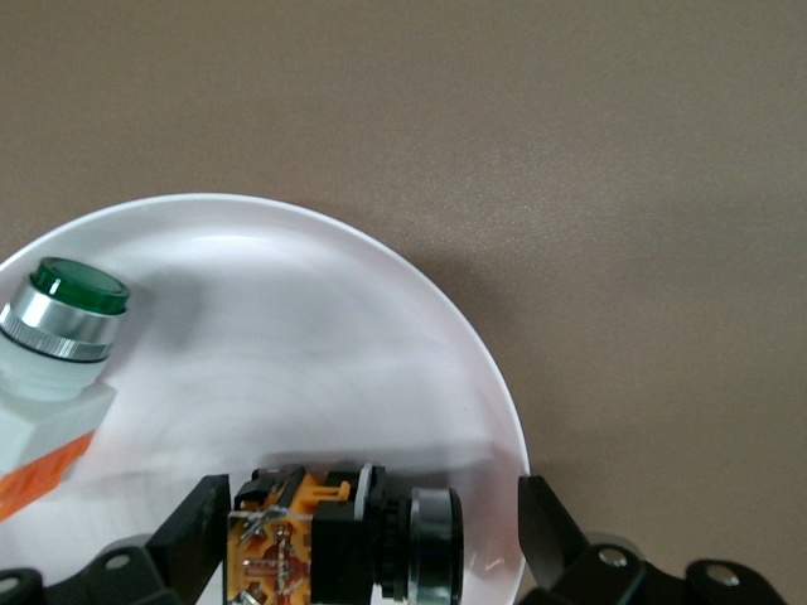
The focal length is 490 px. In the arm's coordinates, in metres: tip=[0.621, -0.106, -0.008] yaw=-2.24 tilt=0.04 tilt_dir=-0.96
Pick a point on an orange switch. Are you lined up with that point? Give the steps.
Orange switch: pixel (339, 548)
Going straight down, the gripper lands at: (374, 482)
Error right in the image ≈ -0.008 m
Error up in the image ≈ -0.005 m
Image right, in the arm's axes = (cos(yaw), sin(yaw)) = (cos(-2.24), sin(-2.24)) = (-0.620, -0.784)
Image up, in the arm's axes = (-sin(yaw), cos(yaw)) = (0.784, -0.620)
Move = error right × image right + error up × image up = -0.008 × (-0.620, -0.784) + (-0.005) × (0.784, -0.620) = (0.001, 0.009) m
Goal = tip + move = (0.621, -0.106) + (0.001, 0.009) = (0.622, -0.097) m
Distance to move = √(0.001² + 0.009²) = 0.009 m
Lined up (within 0.02 m)? 0.009 < 0.02, so yes
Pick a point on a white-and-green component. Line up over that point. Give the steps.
White-and-green component: pixel (56, 340)
Going straight down, the gripper lands at: (374, 482)
Error right in the image ≈ -0.081 m
Error up in the image ≈ 0.054 m
Image right, in the arm's axes = (cos(yaw), sin(yaw)) = (cos(-2.24), sin(-2.24)) = (-0.620, -0.784)
Image up, in the arm's axes = (-sin(yaw), cos(yaw)) = (0.784, -0.620)
Move = error right × image right + error up × image up = -0.081 × (-0.620, -0.784) + 0.054 × (0.784, -0.620) = (0.093, 0.030) m
Goal = tip + move = (0.621, -0.106) + (0.093, 0.030) = (0.714, -0.076) m
Distance to move = √(0.093² + 0.030²) = 0.098 m
Lined up already (within 0.02 m)? 0.098 ≥ 0.02, so no
